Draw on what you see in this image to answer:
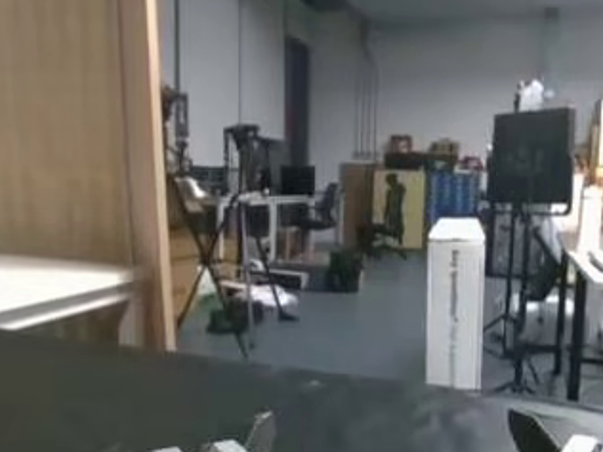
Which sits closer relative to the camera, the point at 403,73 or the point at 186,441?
the point at 186,441

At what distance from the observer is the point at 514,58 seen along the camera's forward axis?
7.181 meters

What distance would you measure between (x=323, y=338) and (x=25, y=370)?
10.644 ft

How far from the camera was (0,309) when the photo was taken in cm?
106.5

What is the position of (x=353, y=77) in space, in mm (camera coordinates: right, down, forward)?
(656, -1780, 7720)

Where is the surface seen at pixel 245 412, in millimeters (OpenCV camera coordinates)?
(-49, 168, 560)

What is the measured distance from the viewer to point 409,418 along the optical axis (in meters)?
0.544

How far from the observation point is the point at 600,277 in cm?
132.1

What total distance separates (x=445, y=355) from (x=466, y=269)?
0.594 feet

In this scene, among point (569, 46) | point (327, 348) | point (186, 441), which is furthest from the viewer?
point (569, 46)

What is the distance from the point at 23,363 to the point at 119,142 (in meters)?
1.090

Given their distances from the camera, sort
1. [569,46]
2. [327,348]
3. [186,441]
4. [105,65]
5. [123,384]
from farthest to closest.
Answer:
[569,46] > [327,348] > [105,65] > [123,384] > [186,441]

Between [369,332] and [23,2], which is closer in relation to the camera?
[23,2]

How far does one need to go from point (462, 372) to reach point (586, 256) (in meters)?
0.653

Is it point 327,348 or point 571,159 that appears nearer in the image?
point 571,159

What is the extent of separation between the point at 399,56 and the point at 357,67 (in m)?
0.520

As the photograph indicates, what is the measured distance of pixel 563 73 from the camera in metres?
7.019

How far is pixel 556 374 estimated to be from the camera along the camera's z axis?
2.976 m

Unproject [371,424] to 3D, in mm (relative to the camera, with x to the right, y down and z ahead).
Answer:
(61, 172, 531)

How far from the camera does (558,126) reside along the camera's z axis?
2069 mm

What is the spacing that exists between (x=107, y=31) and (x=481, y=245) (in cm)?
110.1

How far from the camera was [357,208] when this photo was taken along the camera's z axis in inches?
297.46

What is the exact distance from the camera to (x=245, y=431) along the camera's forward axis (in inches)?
20.52
